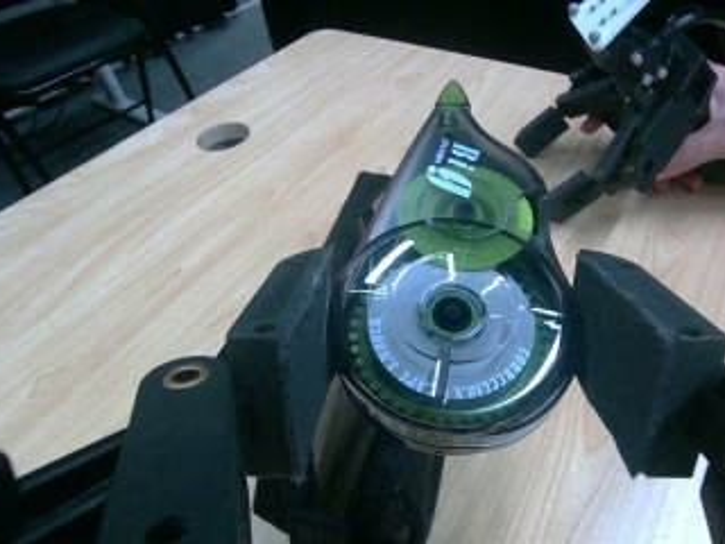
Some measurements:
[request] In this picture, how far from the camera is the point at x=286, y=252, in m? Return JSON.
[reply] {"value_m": 0.354}
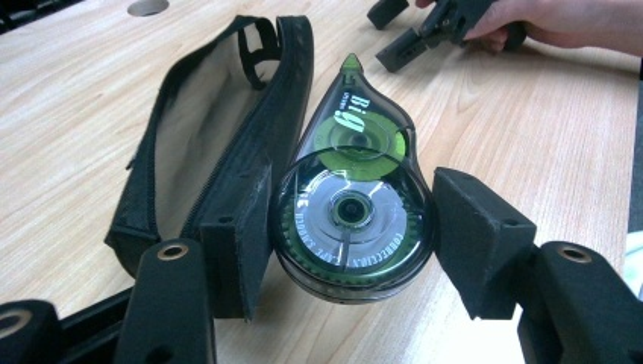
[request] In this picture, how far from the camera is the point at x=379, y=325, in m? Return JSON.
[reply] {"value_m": 0.174}
